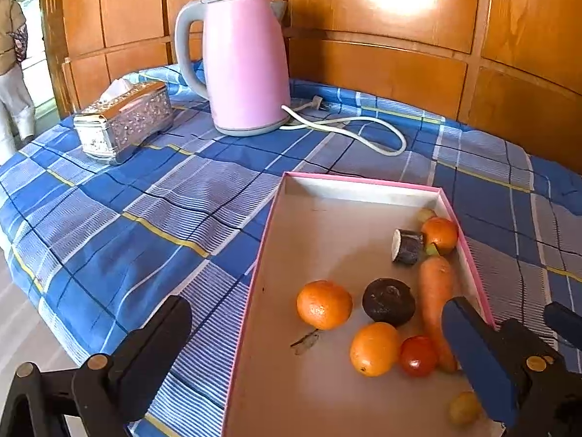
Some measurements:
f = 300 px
**To centre the carrot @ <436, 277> in a zoomed-in view, which direction should the view window pan, left or right?
Options: left | right**
right

**In the OpenGL convention, where the camera looks down the negative z axis, which object has a z value nearer to zero, the orange @ <324, 304> or the pink kettle?
Options: the pink kettle | the orange**
the orange

**Which side of the photo, top or bottom, should a crop start from so that the pink kettle disappears before the tomato @ <417, 350>?
Options: bottom | top**
top

**Which direction, right or left in the image, do you nudge the pink kettle to move it nearer the carrot?
Options: left | right**
right

**With +z pointing forward from the camera, does the carrot have the lesser z coordinate compared with the pink kettle?
Options: yes | no**
yes

**When sorting by increasing size, is it an error if the orange @ <324, 304> comes earlier than the pink kettle?
Options: no | yes**
no

